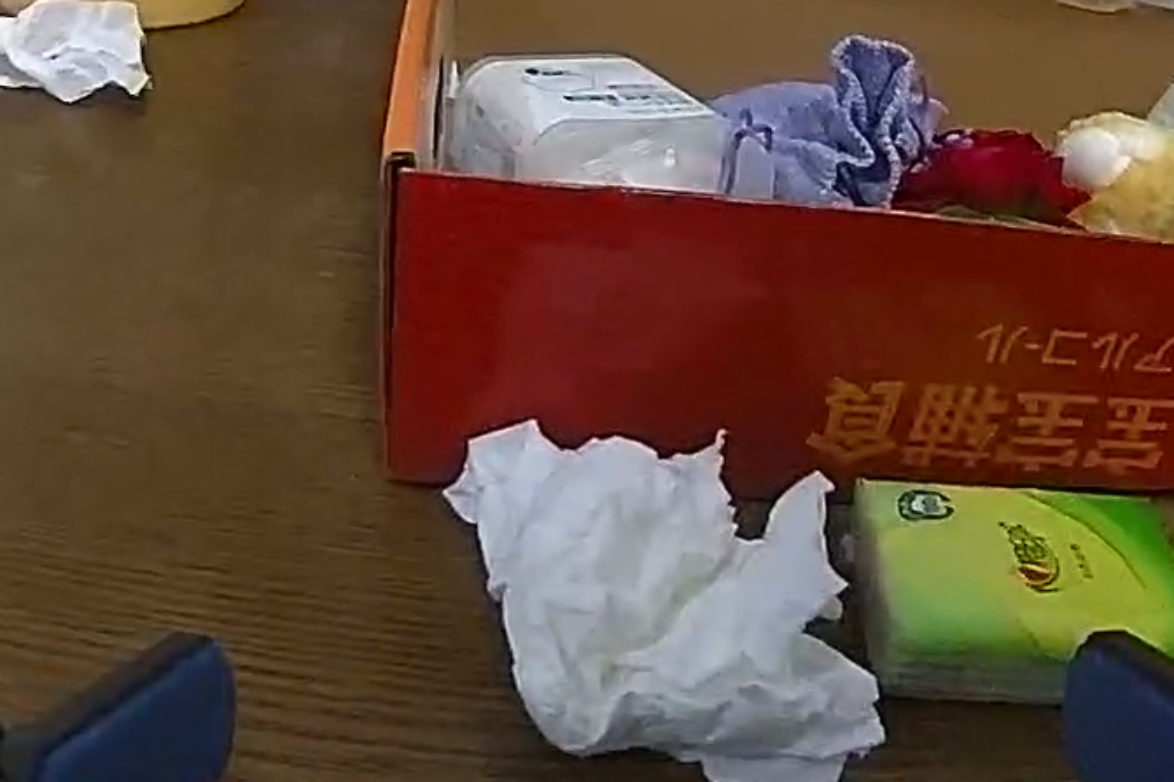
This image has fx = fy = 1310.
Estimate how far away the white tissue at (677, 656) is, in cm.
23.0
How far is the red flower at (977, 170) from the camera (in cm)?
37.3
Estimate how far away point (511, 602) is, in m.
0.208
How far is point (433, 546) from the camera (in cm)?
25.5
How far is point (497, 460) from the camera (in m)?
0.251
